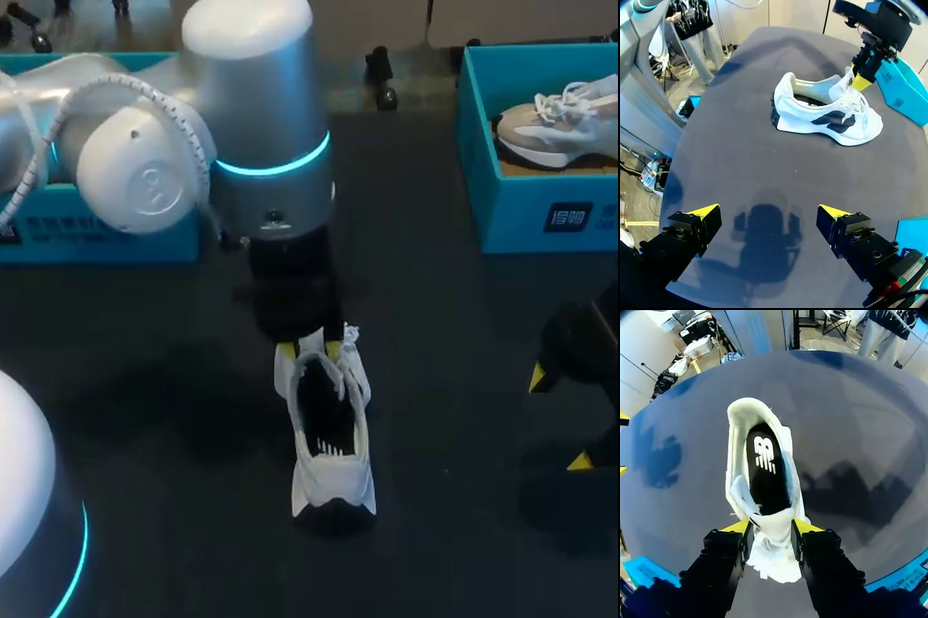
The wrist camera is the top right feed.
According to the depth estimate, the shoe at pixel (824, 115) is 24 centimeters from the camera.
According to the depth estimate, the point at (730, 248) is 22 centimeters from the camera.
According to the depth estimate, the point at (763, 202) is 25 centimeters from the camera.
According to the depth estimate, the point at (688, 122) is 32 centimeters from the camera.
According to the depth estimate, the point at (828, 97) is 27 centimeters from the camera.
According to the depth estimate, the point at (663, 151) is 55 centimeters from the camera.
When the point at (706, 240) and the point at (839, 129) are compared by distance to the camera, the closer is the point at (706, 240).
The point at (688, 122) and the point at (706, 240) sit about 34 centimeters from each other.
